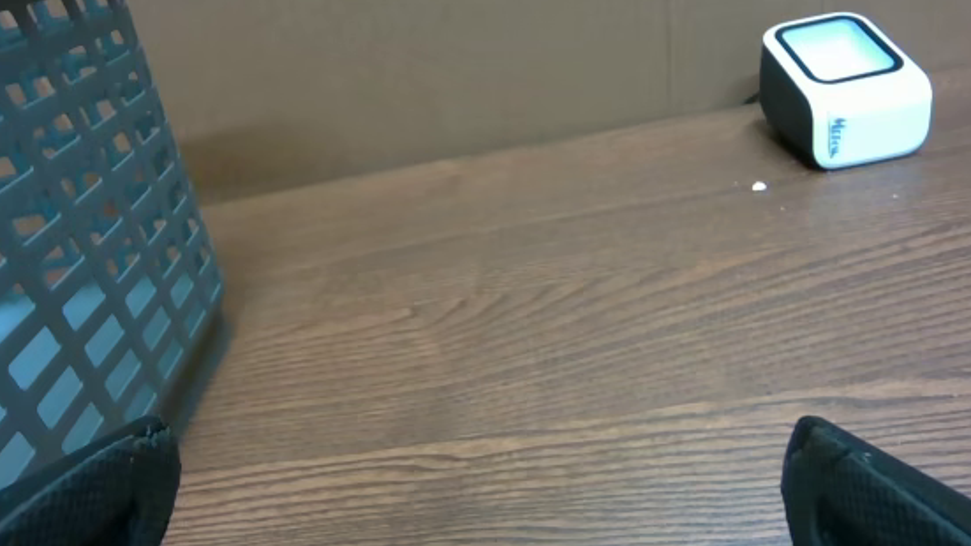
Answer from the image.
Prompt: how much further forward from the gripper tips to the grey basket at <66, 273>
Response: 0.148 meters along the approach axis.

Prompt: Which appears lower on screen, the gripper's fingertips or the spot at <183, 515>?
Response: In the picture, the spot at <183, 515> appears lower than the gripper's fingertips.

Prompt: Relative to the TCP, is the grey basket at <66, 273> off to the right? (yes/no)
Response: no

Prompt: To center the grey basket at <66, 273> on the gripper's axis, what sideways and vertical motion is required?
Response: Move the gripper 0.179 meters to the left and 0.049 meters down.

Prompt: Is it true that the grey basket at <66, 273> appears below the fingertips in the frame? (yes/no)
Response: No.

